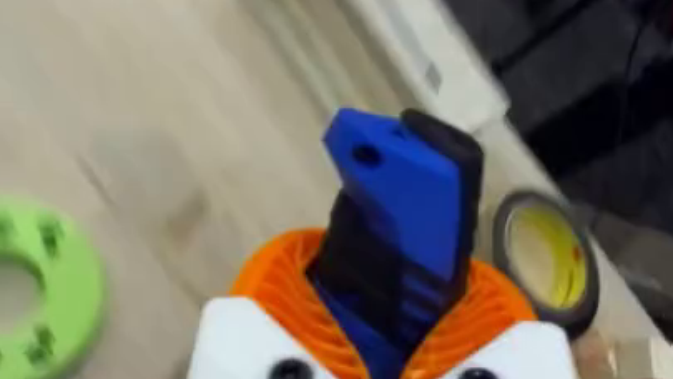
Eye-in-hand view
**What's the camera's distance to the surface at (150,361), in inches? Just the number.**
11.4

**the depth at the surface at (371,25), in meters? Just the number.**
0.396

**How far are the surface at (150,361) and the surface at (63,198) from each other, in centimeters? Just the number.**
9.0

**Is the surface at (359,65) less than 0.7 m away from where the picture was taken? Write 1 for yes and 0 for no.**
1

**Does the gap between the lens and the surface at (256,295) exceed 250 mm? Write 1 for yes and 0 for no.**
0

